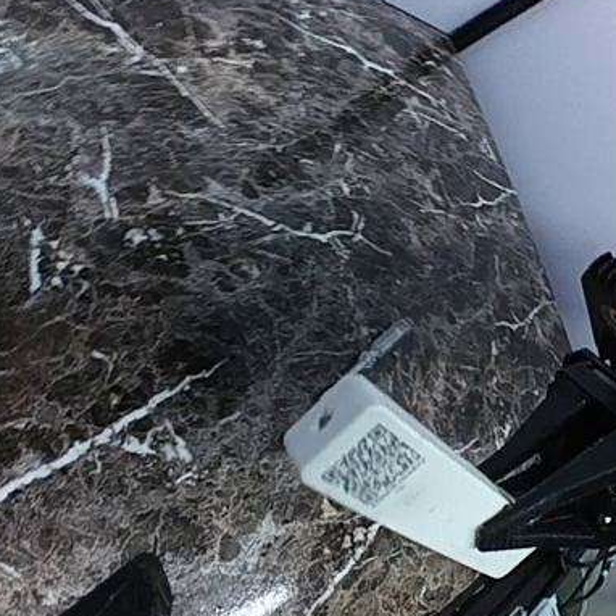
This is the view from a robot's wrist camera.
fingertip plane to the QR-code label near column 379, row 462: 0.068m
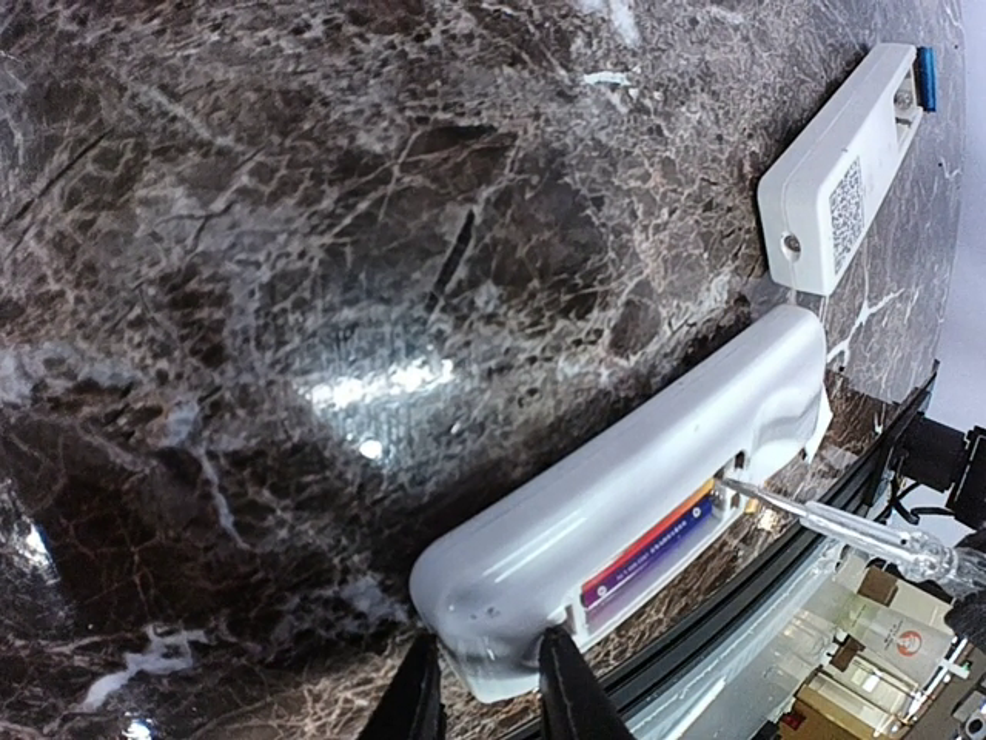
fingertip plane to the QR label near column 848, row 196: 0.065m
